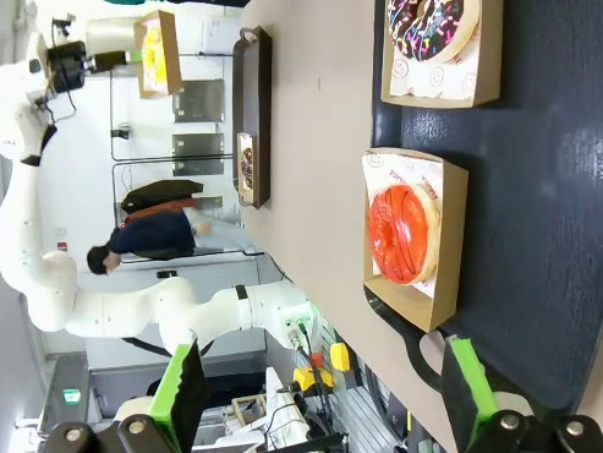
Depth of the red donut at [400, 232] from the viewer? 38.3 centimetres
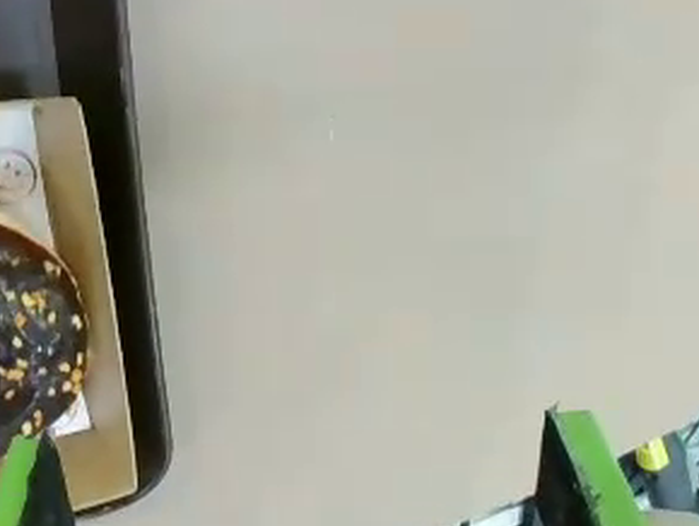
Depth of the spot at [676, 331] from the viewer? 45.3 centimetres
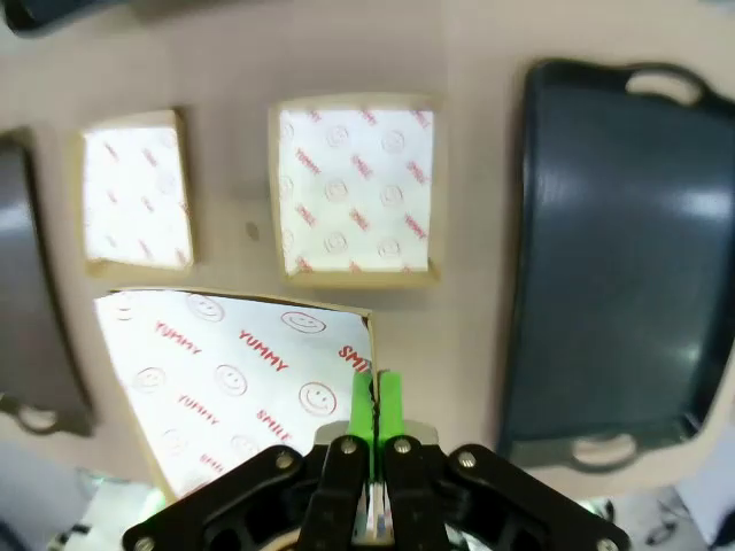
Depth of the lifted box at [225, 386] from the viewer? 16.3 centimetres
